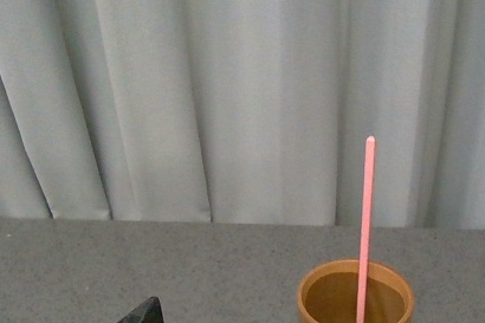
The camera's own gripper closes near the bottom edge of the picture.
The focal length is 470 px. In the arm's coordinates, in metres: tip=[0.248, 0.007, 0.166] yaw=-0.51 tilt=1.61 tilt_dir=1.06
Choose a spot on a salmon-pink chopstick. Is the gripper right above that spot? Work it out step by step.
Salmon-pink chopstick: at (370, 140)
Where the gripper would land: below the picture
Offset right in the picture ≈ 0.036 m
Offset up in the picture ≈ 0.262 m
Picture right, in the arm's axes = (cos(yaw), sin(yaw)) = (cos(-0.51), sin(-0.51)) = (0.873, -0.488)
Picture up, in the arm's axes = (-sin(yaw), cos(yaw)) = (0.488, 0.873)
Move = offset right × picture right + offset up × picture up = 0.036 × (0.873, -0.488) + 0.262 × (0.488, 0.873) = (0.159, 0.211) m
Target = tip + move = (0.248, 0.007) + (0.159, 0.211) = (0.407, 0.218) m
Distance to move = √(0.159² + 0.211²) = 0.264 m
Lined up (within 0.02 m)? 0.264 ≥ 0.02, so no
